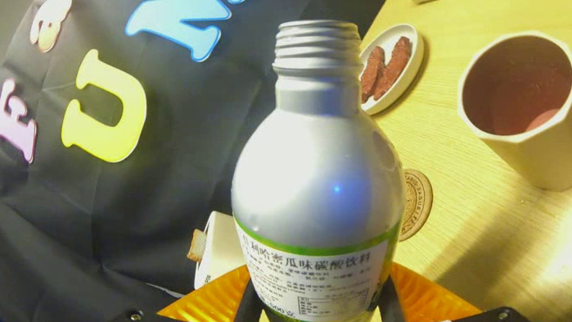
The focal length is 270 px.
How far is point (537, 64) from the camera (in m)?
0.14
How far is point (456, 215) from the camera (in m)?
0.25
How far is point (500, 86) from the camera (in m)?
0.17
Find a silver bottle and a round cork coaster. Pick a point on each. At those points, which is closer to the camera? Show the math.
Silver bottle: pixel (318, 177), depth ≈ 7.4 cm
Round cork coaster: pixel (416, 183), depth ≈ 31.7 cm
Comparison: 7.4 < 31.7
Closer: silver bottle
